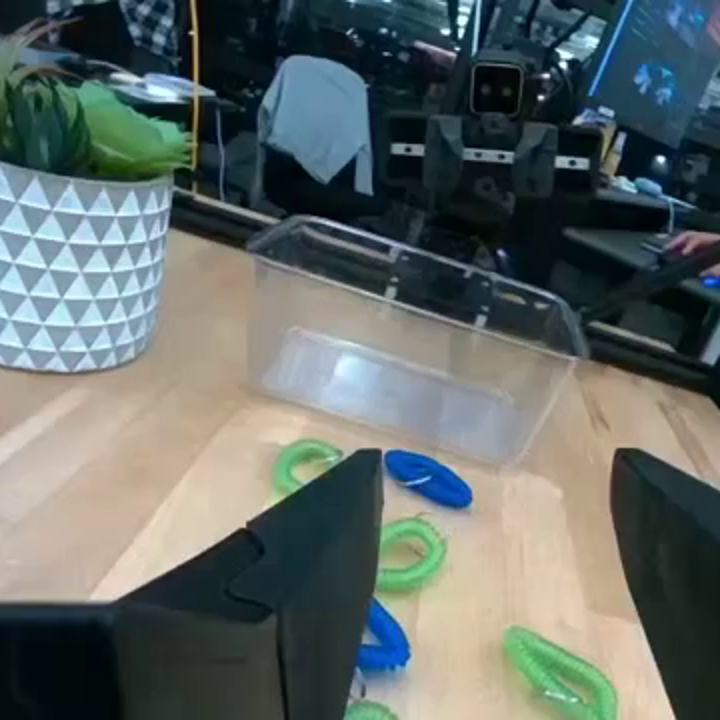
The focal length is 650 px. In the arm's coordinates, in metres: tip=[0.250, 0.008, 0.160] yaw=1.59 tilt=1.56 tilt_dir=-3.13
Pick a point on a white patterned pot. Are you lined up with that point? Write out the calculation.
White patterned pot: at (49, 241)
Spot straight below the gripper: below the image
Error right in the image ≈ -0.222 m
Error up in the image ≈ 0.270 m
Image right, in the arm's axes = (cos(yaw), sin(yaw)) = (cos(1.59), sin(1.59)) = (-0.019, 1.000)
Image up, in the arm's axes = (-sin(yaw), cos(yaw)) = (-1.000, -0.019)
Move = error right * image right + error up * image up = -0.222 * (-0.019, 1.000) + 0.270 * (-1.000, -0.019) = (-0.266, -0.227) m
Target = tip + move = (0.250, 0.008) + (-0.266, -0.227) = (-0.016, -0.219) m
Length of the move = sqrt((-0.266)^2 + (-0.227)^2) = 0.350 m
Lined up (within 0.02 m)? 0.350 >= 0.02, so no
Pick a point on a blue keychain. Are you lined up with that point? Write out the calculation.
Blue keychain: at (419, 471)
Spot straight below the gripper: below the image
Error right in the image ≈ 0.023 m
Error up in the image ≈ 0.272 m
Image right, in the arm's axes = (cos(yaw), sin(yaw)) = (cos(1.59), sin(1.59)) = (-0.019, 1.000)
Image up, in the arm's axes = (-sin(yaw), cos(yaw)) = (-1.000, -0.019)
Move = error right * image right + error up * image up = 0.023 * (-0.019, 1.000) + 0.272 * (-1.000, -0.019) = (-0.272, 0.018) m
Target = tip + move = (0.250, 0.008) + (-0.272, 0.018) = (-0.022, 0.026) m
Length of the move = sqrt((-0.272)^2 + 0.018^2) = 0.273 m
Lined up (within 0.02 m)? 0.273 >= 0.02, so no
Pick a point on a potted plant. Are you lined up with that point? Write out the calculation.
Potted plant: at (53, 163)
Spot straight below the gripper: below the image
Error right in the image ≈ -0.230 m
Error up in the image ≈ 0.280 m
Image right, in the arm's axes = (cos(yaw), sin(yaw)) = (cos(1.59), sin(1.59)) = (-0.019, 1.000)
Image up, in the arm's axes = (-sin(yaw), cos(yaw)) = (-1.000, -0.019)
Move = error right * image right + error up * image up = -0.230 * (-0.019, 1.000) + 0.280 * (-1.000, -0.019) = (-0.276, -0.235) m
Target = tip + move = (0.250, 0.008) + (-0.276, -0.235) = (-0.026, -0.227) m
Length of the move = sqrt((-0.276)^2 + (-0.235)^2) = 0.362 m
Lined up (within 0.02 m)? 0.362 >= 0.02, so no
